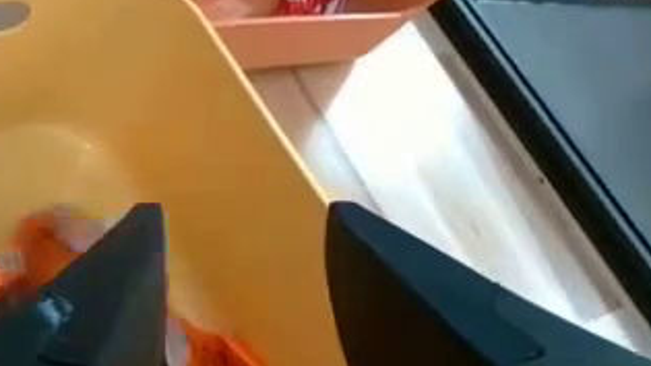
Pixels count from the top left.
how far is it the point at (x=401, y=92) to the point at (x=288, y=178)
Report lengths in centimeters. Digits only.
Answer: 19.8
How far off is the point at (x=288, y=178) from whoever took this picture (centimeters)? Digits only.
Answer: 21.3
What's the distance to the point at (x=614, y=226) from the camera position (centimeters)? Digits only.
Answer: 40.0
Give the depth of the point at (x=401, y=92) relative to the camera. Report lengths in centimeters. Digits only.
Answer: 39.6
